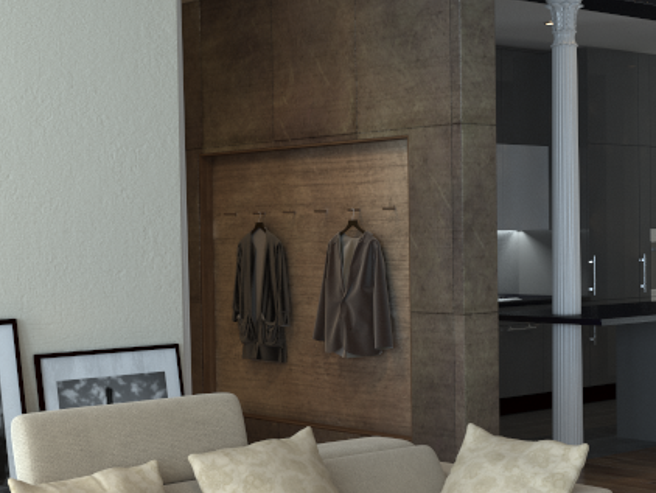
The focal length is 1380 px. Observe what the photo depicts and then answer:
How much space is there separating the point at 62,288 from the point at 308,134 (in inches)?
110

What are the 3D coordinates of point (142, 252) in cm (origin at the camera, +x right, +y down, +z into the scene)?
(-80, 3, 599)

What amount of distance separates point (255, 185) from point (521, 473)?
4.54 meters

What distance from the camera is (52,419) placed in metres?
4.06

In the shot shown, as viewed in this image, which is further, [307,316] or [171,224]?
[307,316]

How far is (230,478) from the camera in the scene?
4.21m

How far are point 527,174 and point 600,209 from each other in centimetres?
68

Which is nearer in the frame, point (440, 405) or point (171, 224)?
point (171, 224)

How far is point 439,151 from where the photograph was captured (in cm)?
739

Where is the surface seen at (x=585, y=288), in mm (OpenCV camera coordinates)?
(2164, 354, 11535)

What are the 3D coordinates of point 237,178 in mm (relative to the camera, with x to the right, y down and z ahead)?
(-586, -441, 8947)

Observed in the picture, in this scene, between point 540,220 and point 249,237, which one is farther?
point 540,220

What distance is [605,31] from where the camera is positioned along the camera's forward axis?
35.2ft

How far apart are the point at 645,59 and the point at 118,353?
743cm

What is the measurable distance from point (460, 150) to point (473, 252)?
21.6 inches

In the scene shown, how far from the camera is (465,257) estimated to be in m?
7.28

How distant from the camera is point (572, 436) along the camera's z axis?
850 cm

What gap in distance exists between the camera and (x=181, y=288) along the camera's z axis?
6.11 metres

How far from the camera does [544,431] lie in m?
9.97

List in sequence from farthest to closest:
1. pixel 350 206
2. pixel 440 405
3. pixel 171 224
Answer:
pixel 350 206 > pixel 440 405 > pixel 171 224

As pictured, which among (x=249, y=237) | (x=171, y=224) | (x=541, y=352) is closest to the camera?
(x=171, y=224)

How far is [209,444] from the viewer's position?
4.37 m

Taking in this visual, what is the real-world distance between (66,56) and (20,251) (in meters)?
0.83
